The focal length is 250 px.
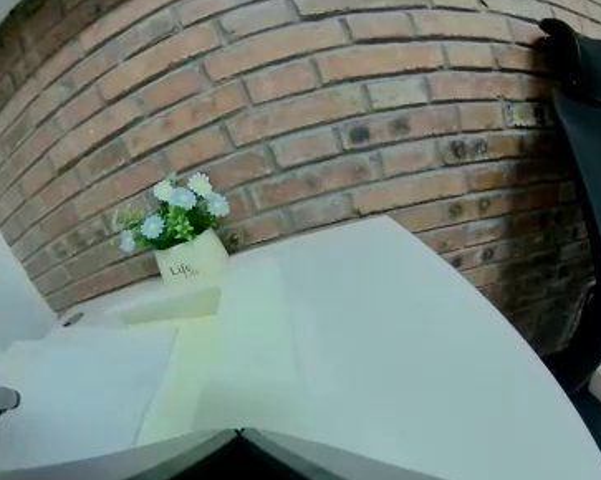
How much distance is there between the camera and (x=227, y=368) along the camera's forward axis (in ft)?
0.447

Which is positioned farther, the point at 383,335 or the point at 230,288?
the point at 230,288

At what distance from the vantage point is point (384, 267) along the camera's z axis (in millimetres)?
313

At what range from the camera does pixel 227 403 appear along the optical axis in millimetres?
113

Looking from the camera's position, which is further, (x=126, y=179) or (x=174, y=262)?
(x=126, y=179)

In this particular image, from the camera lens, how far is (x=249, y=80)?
1.299 feet

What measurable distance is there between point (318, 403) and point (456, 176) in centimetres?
49.2

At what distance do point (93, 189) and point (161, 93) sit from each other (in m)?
0.232

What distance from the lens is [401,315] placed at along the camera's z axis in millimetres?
229

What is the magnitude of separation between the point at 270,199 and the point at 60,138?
446 mm

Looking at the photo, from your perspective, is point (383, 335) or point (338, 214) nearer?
point (383, 335)

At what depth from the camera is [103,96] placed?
0.362m

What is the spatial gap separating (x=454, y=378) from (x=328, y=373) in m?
0.095

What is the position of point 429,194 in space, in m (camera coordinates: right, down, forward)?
(0.246, -0.093, 0.485)

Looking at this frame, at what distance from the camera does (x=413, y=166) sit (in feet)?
1.530

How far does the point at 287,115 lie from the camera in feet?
1.382

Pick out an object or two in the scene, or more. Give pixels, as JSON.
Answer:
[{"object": "sheet", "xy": [80, 383]}]

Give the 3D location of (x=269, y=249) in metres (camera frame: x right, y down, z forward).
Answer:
(-0.056, 0.015, 0.455)
